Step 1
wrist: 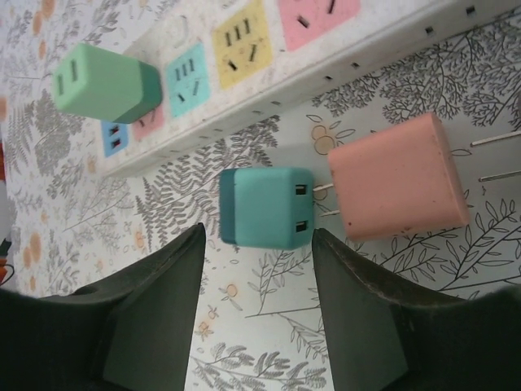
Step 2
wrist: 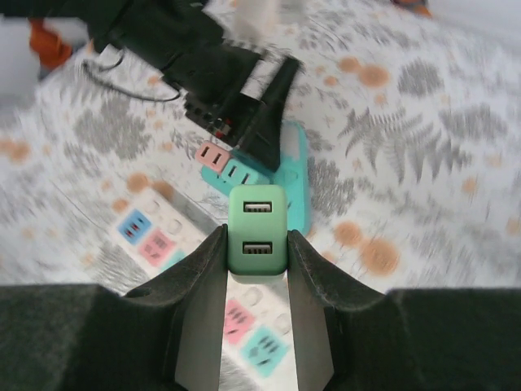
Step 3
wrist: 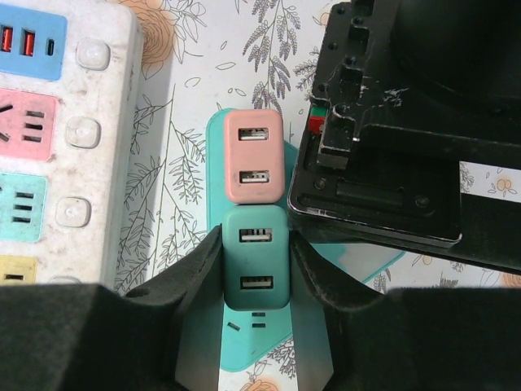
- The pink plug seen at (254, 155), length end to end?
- Approx. 3.8 cm
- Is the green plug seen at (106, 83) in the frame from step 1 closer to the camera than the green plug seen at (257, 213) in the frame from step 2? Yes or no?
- No
